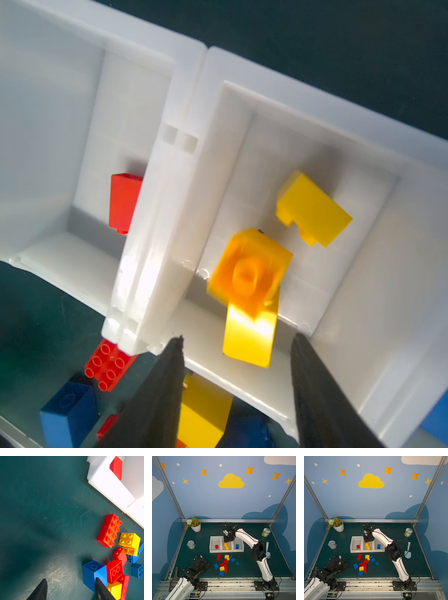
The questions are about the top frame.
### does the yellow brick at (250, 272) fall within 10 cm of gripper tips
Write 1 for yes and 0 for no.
1

